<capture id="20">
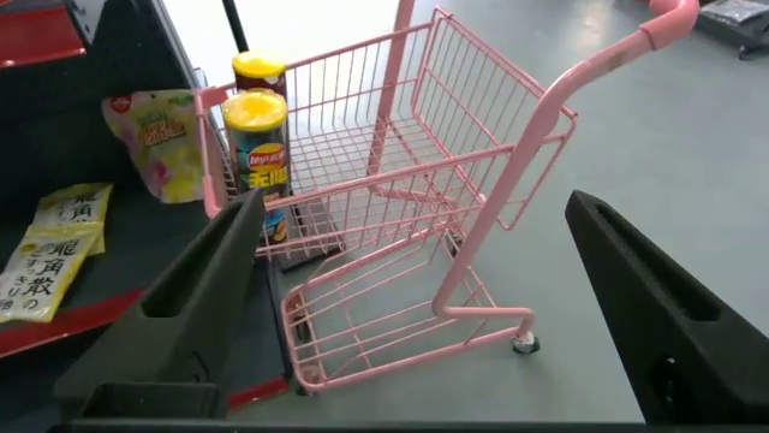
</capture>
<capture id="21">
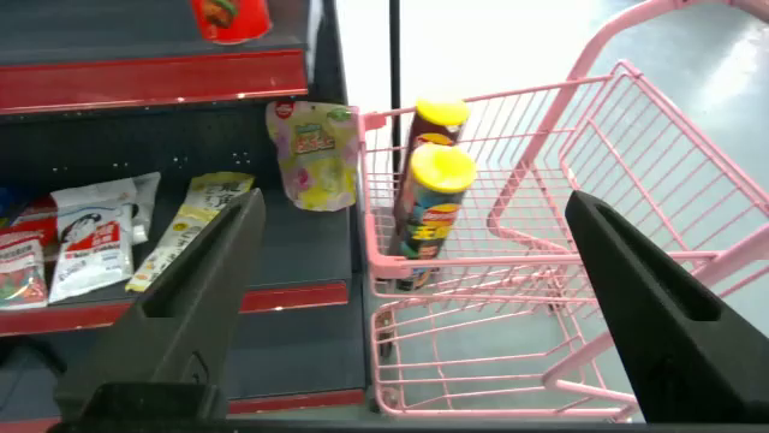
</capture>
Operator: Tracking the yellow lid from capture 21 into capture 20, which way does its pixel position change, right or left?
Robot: Left.
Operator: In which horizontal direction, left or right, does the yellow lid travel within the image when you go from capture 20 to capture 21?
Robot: Right.
